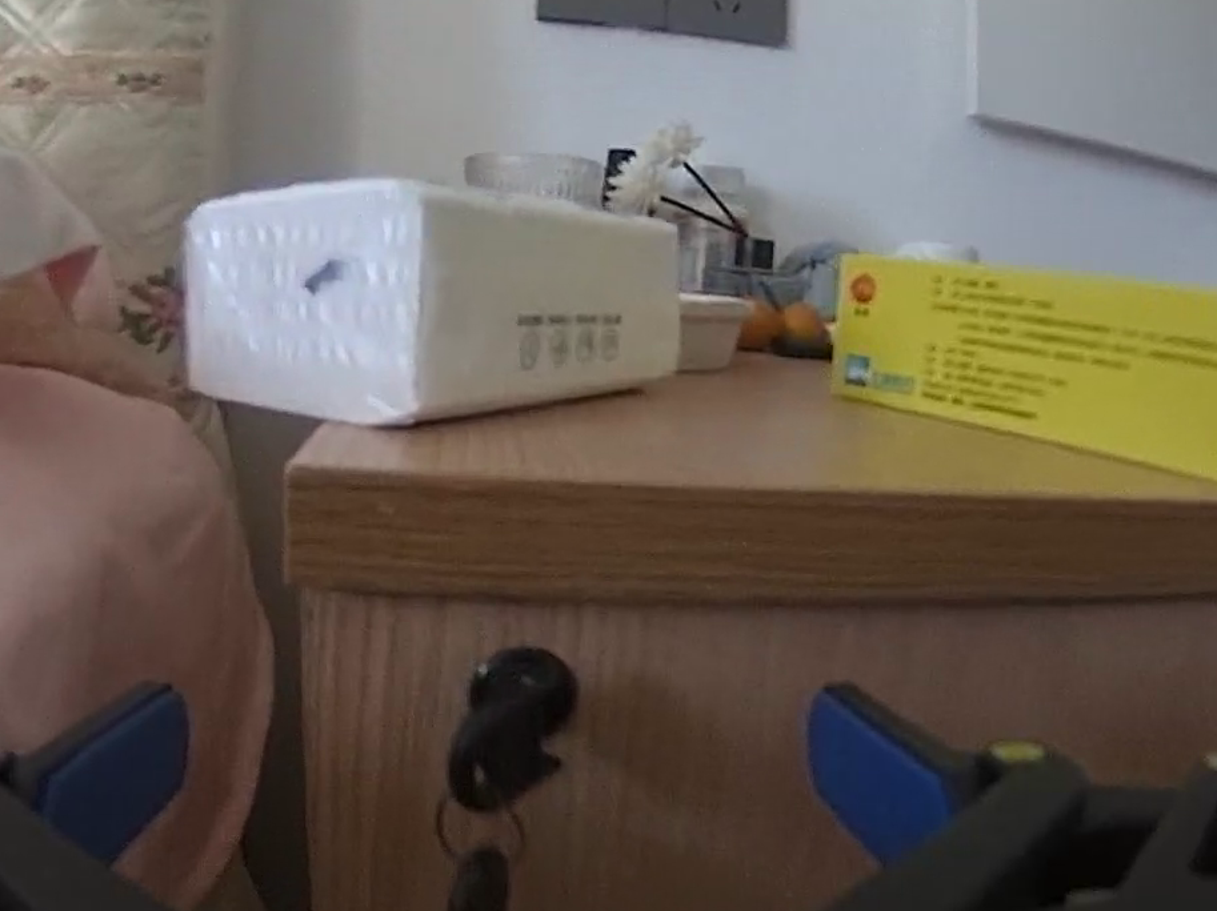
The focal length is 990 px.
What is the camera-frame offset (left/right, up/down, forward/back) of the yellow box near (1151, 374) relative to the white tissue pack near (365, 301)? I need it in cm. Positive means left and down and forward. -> -21.9, 1.3, 0.7
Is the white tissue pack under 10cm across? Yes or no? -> yes
